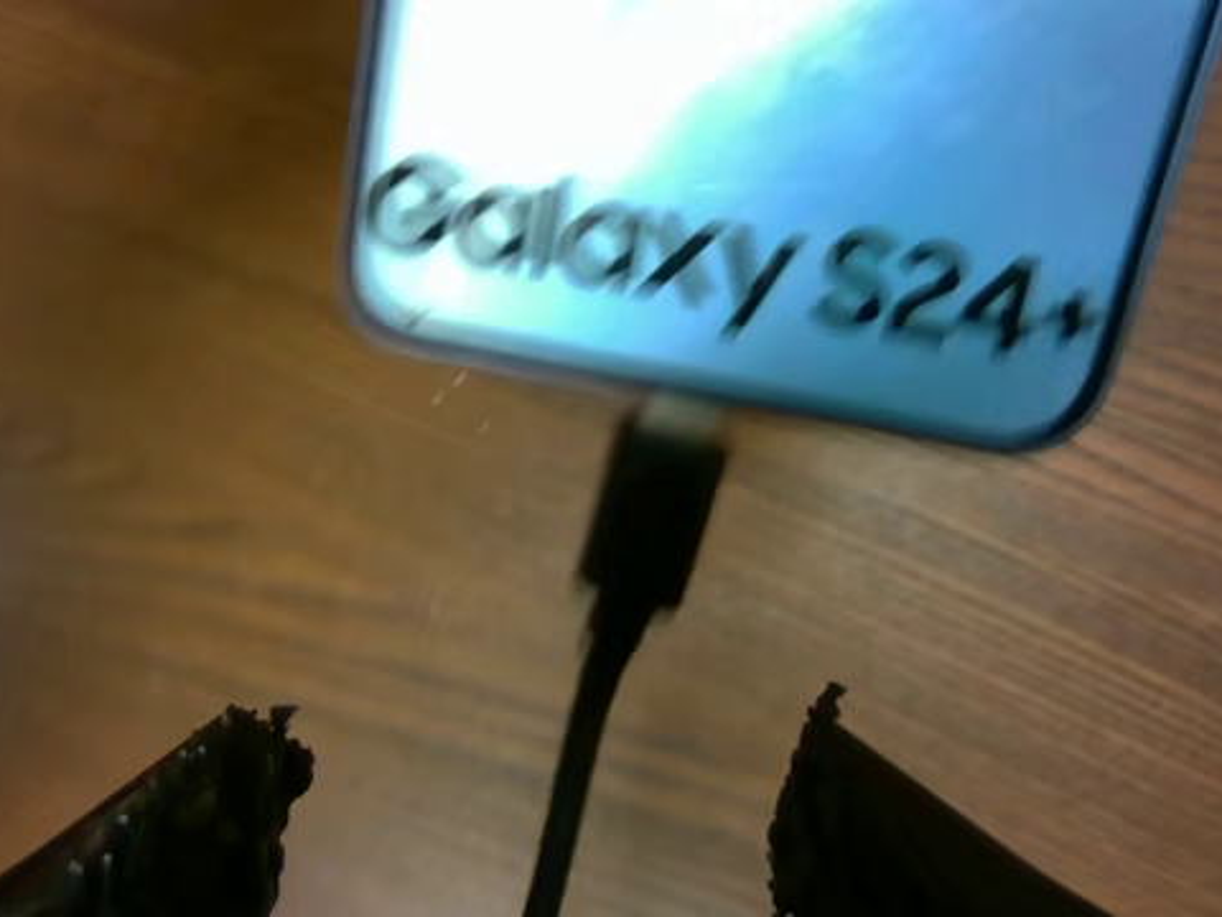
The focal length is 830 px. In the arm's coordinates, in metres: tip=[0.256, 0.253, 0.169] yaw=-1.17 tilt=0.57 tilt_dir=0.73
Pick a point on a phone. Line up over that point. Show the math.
Phone: at (793, 205)
Where the gripper would land: (658, 621)
Gap right in the picture ≈ 0.028 m
Gap up in the picture ≈ 0.056 m
Picture right, in the arm's axes = (cos(yaw), sin(yaw)) = (cos(-1.17), sin(-1.17)) = (0.390, -0.921)
Picture up, in the arm's axes = (-sin(yaw), cos(yaw)) = (0.921, 0.390)
Move = gap right × picture right + gap up × picture up = 0.028 × (0.390, -0.921) + 0.056 × (0.921, 0.390) = (0.062, -0.004) m
Target = tip + move = (0.256, 0.253) + (0.062, -0.004) = (0.318, 0.249) m
Distance to move = √(0.062² + (-0.004)²) = 0.062 m
Lined up already (within 0.02 m)? 0.062 ≥ 0.02, so no
